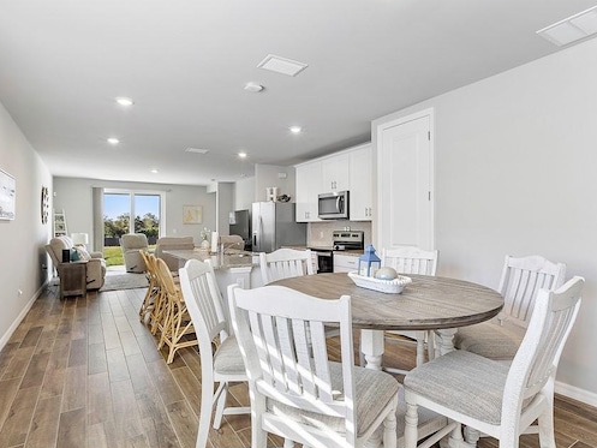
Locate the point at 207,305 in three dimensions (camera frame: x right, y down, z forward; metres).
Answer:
(-0.49, 0.44, 1.96)

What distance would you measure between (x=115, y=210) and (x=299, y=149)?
7062mm

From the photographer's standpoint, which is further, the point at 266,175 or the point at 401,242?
the point at 266,175

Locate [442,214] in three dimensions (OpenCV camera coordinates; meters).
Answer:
(1.34, -0.09, 3.26)

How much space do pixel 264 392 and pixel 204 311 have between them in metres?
0.65

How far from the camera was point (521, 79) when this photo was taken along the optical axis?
104 inches

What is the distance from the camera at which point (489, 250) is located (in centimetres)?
288

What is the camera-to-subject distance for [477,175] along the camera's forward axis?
2.97 meters

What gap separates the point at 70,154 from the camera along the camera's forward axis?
635 cm

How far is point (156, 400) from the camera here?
2.45 meters

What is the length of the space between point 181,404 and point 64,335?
2.29 m

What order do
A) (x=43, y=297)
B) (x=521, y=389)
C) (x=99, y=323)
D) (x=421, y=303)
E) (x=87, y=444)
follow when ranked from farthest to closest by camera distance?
(x=43, y=297)
(x=99, y=323)
(x=87, y=444)
(x=421, y=303)
(x=521, y=389)

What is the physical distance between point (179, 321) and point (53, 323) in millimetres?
2072

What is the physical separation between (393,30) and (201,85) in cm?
170

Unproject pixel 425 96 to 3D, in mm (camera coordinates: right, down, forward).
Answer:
(1194, -1188, 3306)

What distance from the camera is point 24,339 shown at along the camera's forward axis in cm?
379

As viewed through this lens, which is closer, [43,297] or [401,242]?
[401,242]

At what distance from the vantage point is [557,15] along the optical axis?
6.52ft

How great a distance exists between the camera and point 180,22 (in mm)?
2140

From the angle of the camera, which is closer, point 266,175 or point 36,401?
point 36,401

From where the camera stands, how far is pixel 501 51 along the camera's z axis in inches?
95.4

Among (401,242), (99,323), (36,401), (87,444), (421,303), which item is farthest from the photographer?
(99,323)

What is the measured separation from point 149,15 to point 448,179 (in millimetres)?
2598
